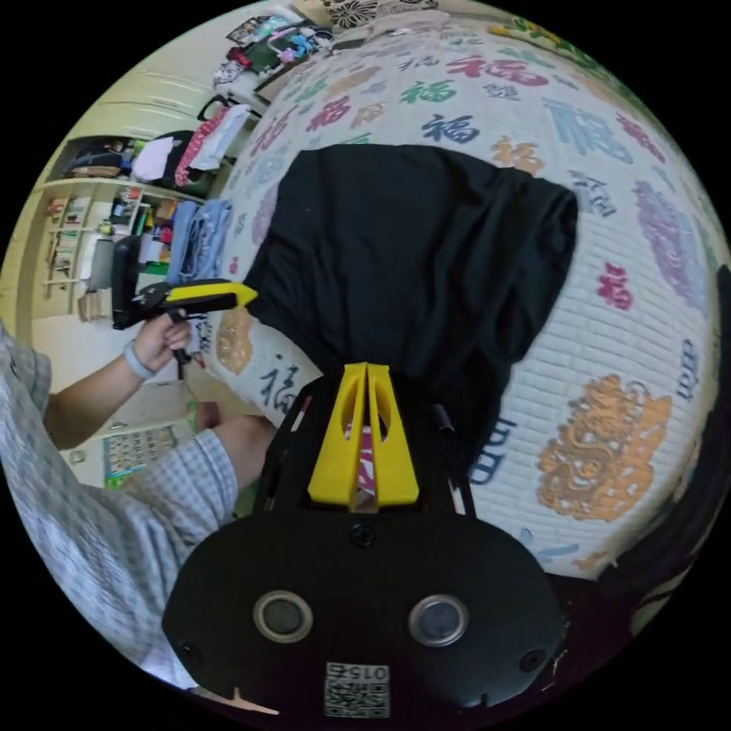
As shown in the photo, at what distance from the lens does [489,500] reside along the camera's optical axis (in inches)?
8.06

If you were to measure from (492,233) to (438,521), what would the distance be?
249 mm

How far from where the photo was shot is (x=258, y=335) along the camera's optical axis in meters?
0.401

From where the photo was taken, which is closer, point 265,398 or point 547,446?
point 547,446

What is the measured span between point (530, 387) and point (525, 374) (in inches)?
0.59

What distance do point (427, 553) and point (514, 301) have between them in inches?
8.52

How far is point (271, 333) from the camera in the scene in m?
0.378

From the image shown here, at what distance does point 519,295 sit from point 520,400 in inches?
4.16

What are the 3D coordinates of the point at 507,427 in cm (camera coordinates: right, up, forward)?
(14.8, -5.9, 19.7)

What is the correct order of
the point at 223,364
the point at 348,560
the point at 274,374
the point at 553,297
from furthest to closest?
the point at 223,364, the point at 274,374, the point at 553,297, the point at 348,560

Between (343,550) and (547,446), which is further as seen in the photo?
(547,446)

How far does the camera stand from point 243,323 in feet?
1.422

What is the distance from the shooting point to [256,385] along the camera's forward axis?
1.307 ft

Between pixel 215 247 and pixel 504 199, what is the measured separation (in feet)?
2.294

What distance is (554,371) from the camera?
0.554 ft

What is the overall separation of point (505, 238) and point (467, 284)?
66mm

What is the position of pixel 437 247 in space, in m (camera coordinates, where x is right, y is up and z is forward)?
(0.074, 0.135, 0.205)

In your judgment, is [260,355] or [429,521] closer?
[429,521]

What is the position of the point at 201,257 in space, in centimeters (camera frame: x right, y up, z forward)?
(-47.9, 32.5, 45.4)

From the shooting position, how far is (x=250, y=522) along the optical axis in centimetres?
4.5

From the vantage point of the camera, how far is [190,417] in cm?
153.7

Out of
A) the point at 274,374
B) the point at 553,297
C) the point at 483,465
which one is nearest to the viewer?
the point at 553,297

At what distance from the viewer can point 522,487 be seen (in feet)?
0.613
